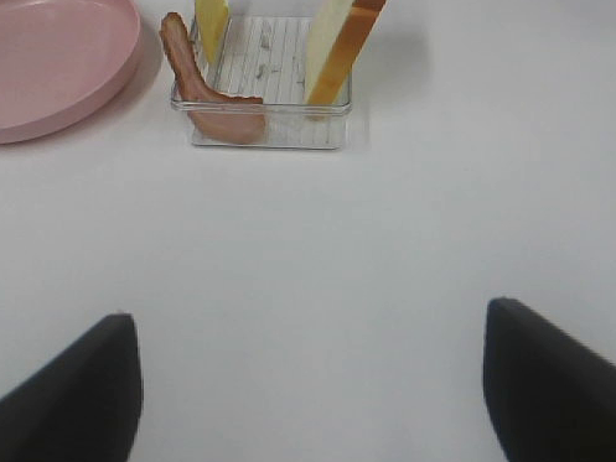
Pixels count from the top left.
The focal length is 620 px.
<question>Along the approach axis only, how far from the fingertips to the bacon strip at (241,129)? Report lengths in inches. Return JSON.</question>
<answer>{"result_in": 13.8}</answer>
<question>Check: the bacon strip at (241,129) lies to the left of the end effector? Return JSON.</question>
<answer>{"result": true}</answer>
